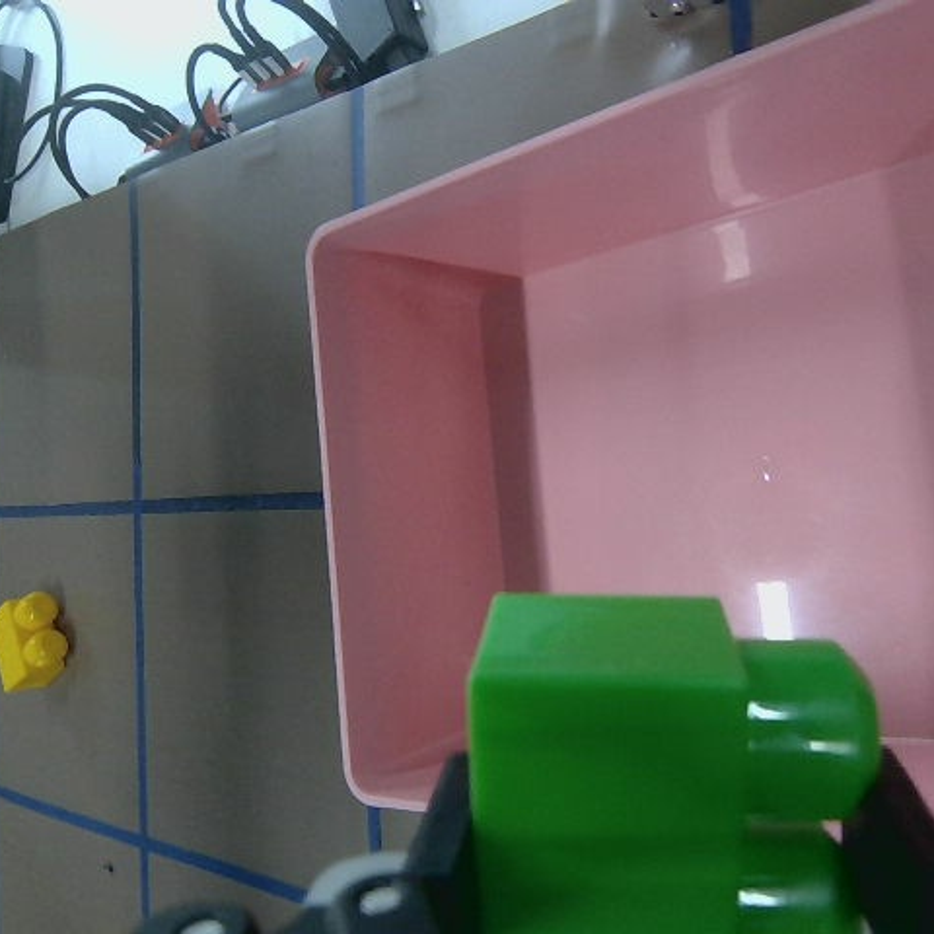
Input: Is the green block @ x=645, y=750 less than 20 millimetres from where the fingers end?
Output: no
